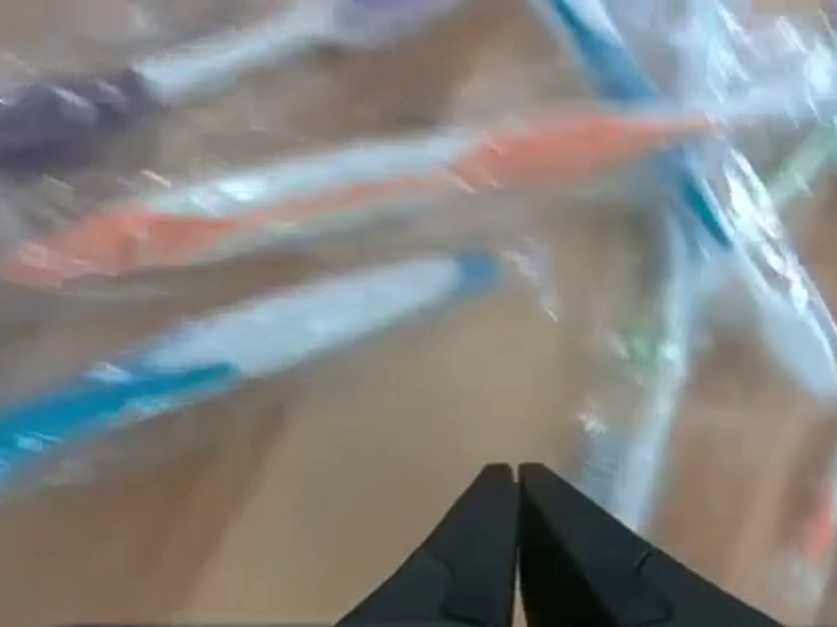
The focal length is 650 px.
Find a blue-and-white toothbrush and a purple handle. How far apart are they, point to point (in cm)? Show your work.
Blue-and-white toothbrush: at (270, 332), depth ≈ 12.2 cm
Purple handle: at (3, 133), depth ≈ 10.2 cm
Difference in the image plane ≈ 4.8 cm
Depth difference = 12.2 - 10.2 = 2.0 cm
Distance = √(difference in the image plane² + depth difference²) = √(4.8² + 2.0²) = 5.2 cm
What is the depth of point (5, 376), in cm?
10.4
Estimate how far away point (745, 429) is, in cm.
18.3
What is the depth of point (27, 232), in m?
0.104
